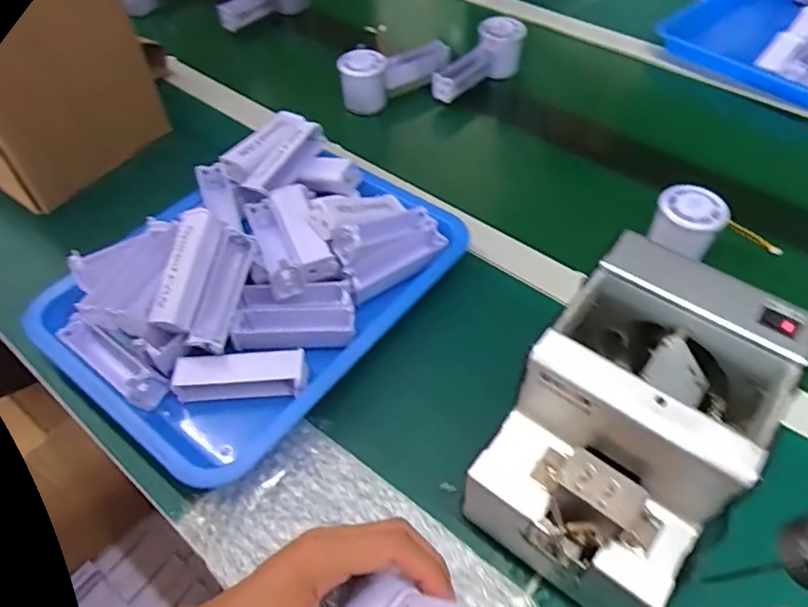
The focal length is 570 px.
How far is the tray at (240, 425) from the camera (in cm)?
51.6
